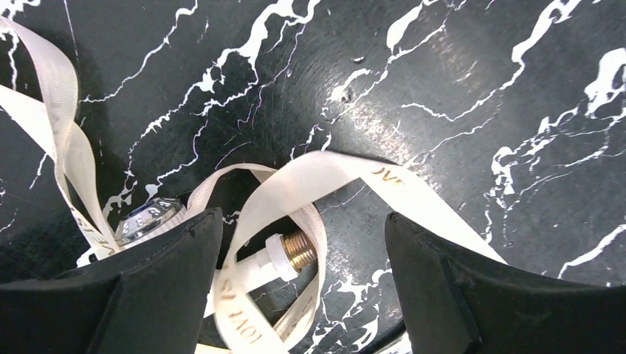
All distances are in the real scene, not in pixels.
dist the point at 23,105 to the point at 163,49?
roughly 7.7 centimetres
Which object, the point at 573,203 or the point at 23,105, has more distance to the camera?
The more distant is the point at 573,203.
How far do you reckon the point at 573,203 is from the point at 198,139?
23.7 centimetres
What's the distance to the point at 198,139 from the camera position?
Approximately 17.9 centimetres.
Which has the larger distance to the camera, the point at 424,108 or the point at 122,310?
The point at 424,108 is farther.
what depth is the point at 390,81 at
Looks like 17.8 centimetres.
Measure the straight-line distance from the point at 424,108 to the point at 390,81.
2.6 centimetres
